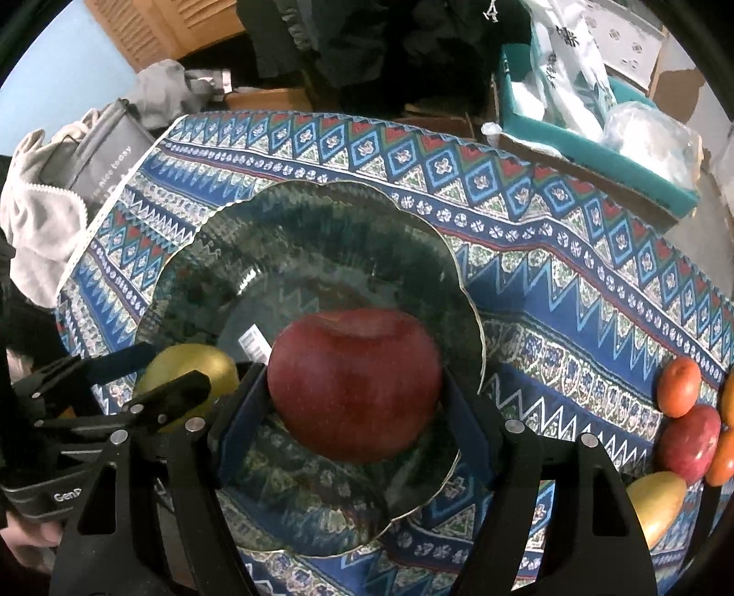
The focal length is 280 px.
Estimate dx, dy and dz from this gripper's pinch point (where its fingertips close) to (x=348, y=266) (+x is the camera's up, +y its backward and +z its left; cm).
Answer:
(5.9, -7.8, 0.6)

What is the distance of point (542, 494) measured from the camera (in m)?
0.11

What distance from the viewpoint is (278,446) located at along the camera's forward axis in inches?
6.92

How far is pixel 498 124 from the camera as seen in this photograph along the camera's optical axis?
0.29 metres

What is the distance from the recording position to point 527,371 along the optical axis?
133 mm

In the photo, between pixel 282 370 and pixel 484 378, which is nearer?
pixel 282 370

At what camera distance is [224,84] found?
24.99 inches

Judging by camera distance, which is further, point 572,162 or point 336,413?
point 572,162

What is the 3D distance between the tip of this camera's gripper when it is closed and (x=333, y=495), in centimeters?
9.7

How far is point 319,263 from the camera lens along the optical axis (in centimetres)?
21.7

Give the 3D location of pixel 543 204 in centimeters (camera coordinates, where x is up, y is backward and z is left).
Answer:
(6.5, -16.1, -13.4)

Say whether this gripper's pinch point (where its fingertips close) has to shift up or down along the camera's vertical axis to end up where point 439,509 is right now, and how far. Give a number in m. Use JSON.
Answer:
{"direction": "down", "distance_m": 0.078}

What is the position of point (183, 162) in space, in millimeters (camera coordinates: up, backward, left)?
(192, -318, 245)

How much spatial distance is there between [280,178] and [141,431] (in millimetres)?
249

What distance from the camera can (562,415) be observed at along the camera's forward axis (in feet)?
0.41

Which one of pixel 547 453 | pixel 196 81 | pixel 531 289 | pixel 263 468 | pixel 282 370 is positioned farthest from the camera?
pixel 196 81

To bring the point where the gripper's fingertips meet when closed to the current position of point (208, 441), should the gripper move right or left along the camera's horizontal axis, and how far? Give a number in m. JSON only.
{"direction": "left", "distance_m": 0.042}

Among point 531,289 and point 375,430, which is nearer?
point 375,430

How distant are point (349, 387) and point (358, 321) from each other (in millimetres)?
27

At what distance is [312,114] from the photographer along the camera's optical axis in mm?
263

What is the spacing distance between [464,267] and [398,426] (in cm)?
13.2

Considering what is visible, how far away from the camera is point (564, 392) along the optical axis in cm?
12.7

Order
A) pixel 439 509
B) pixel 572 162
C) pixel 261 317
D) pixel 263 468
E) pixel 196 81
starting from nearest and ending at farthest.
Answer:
pixel 439 509 < pixel 263 468 < pixel 261 317 < pixel 572 162 < pixel 196 81

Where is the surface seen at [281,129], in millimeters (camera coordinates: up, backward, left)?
(188, -271, 82)

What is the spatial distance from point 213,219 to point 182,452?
20.1 centimetres
